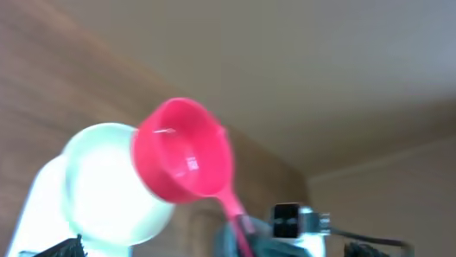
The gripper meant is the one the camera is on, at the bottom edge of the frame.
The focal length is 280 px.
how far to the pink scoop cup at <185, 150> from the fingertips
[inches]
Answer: 7.0 inches
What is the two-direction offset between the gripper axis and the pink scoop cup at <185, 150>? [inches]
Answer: 1.3 inches to the left / 1.6 inches down
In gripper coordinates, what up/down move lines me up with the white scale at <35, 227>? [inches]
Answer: 6.3 inches down
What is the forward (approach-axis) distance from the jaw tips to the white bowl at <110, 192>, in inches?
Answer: 11.2 inches
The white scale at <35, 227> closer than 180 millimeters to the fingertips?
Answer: no
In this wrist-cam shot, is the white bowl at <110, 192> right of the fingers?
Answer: no
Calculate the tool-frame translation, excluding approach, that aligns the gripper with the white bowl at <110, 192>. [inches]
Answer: 6.6 inches to the left / 6.4 inches down
